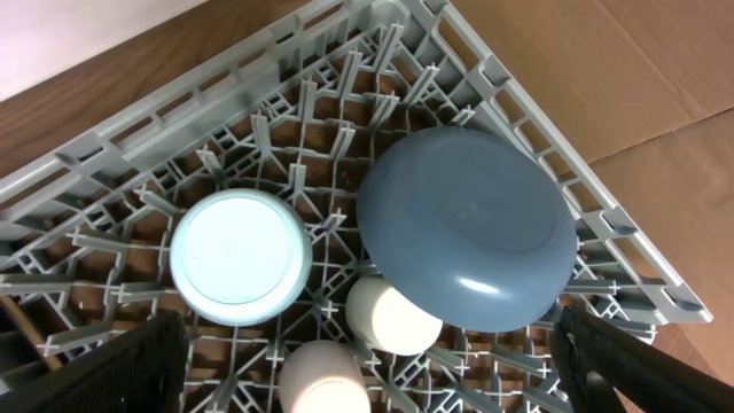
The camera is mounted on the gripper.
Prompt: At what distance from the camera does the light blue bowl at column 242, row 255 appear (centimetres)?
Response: 28.1 cm from the camera.

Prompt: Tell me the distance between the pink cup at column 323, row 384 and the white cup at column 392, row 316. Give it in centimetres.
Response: My estimate is 6.9 cm.

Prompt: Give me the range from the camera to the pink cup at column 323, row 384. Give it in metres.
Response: About 0.260 m from the camera.

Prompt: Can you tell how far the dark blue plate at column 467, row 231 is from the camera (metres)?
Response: The camera is 0.279 m from the dark blue plate at column 467, row 231.

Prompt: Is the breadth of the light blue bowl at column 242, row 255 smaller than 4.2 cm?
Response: nope

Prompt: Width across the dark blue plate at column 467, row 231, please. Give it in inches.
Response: 7.1 in wide.

